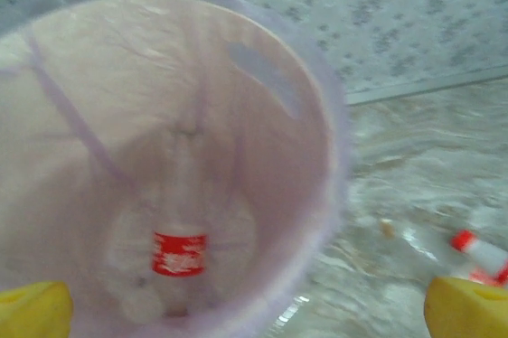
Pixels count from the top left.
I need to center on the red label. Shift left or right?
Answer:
Left
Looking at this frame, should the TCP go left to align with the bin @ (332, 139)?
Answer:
No
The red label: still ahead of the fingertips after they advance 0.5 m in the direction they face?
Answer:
No
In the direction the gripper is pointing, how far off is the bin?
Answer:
0.136 m
